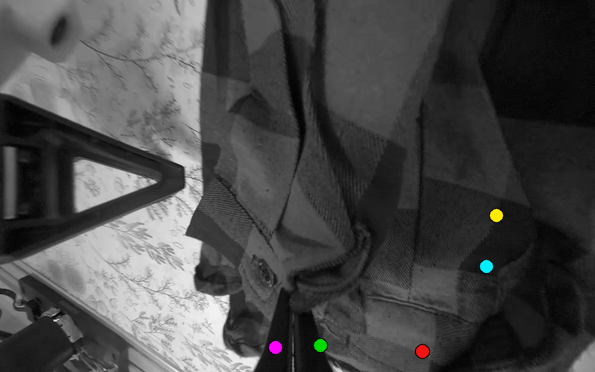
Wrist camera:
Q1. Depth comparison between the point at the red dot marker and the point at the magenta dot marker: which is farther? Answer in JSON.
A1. {"answer": "point at the red dot marker"}

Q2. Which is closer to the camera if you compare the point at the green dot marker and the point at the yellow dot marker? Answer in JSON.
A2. {"answer": "point at the green dot marker"}

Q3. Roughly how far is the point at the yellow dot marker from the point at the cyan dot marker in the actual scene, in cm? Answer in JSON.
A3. {"answer_cm": 2.2}

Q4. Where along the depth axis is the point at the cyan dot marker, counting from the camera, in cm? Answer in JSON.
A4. {"answer_cm": 9.2}

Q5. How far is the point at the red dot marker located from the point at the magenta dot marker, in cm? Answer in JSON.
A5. {"answer_cm": 8.8}

